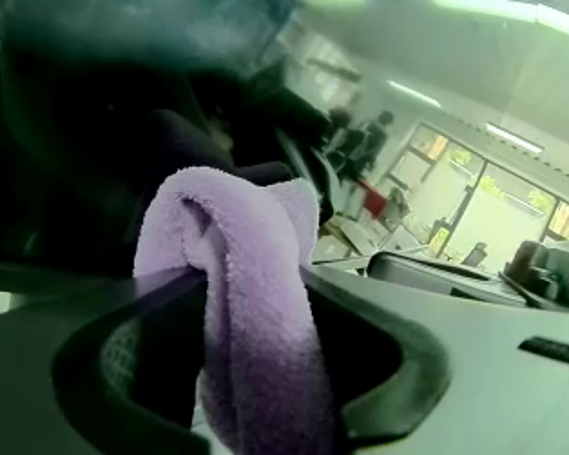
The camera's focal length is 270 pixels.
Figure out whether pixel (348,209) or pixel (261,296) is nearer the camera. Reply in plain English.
Going with pixel (261,296).

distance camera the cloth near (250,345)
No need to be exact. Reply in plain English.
The depth is 8 centimeters.

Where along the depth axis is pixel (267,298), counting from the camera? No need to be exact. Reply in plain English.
Estimated at 8 centimeters.

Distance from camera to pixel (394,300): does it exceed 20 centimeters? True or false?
false

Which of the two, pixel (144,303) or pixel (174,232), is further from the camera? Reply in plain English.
Pixel (174,232) is more distant.

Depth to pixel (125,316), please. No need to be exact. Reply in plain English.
I'd estimate 6 centimeters.

